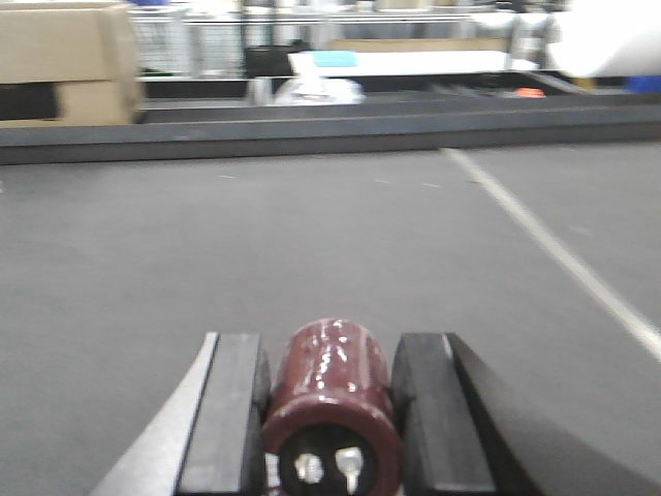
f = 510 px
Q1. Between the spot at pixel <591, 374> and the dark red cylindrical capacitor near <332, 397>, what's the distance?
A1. Looks like 52.9 cm.

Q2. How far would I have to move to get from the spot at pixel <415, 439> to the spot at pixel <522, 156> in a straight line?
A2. Looks like 106.2 cm.

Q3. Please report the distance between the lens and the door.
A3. This photo doesn't show any door.

